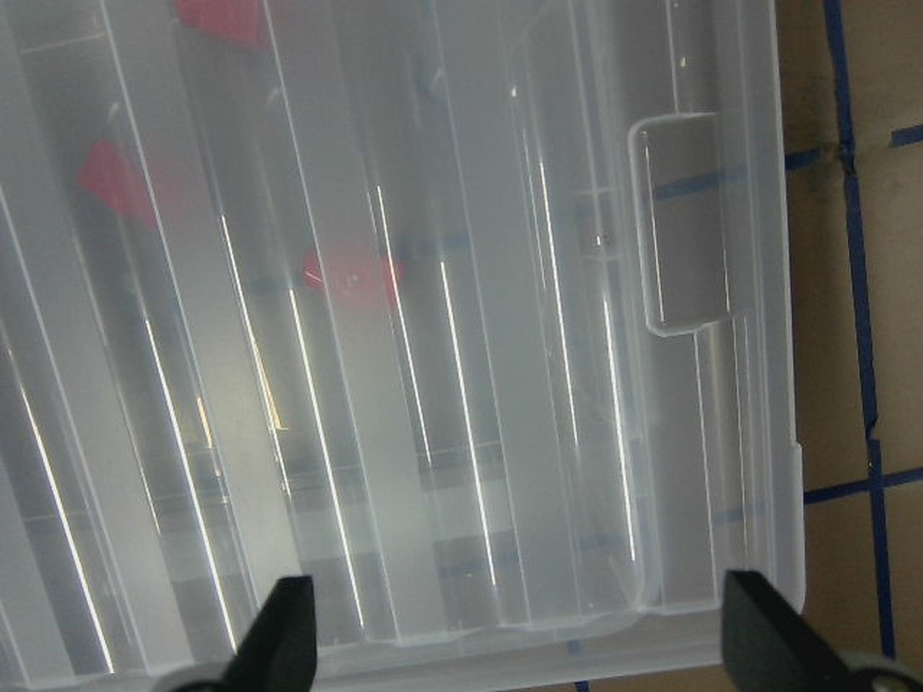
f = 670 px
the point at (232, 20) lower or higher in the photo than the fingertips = higher
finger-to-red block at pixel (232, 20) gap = 23.1 cm
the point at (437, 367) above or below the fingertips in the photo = above
